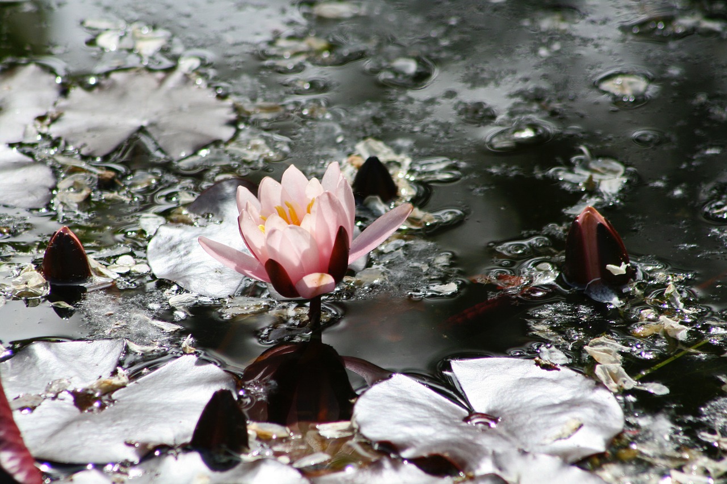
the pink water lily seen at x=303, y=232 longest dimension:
104 mm.
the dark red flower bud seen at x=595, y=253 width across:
35 mm.
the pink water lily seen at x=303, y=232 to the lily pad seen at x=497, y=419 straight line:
127 mm.
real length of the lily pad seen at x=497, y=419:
124 mm.
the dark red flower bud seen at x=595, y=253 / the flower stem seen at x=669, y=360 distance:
72 mm.
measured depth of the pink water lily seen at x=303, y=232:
468 mm.
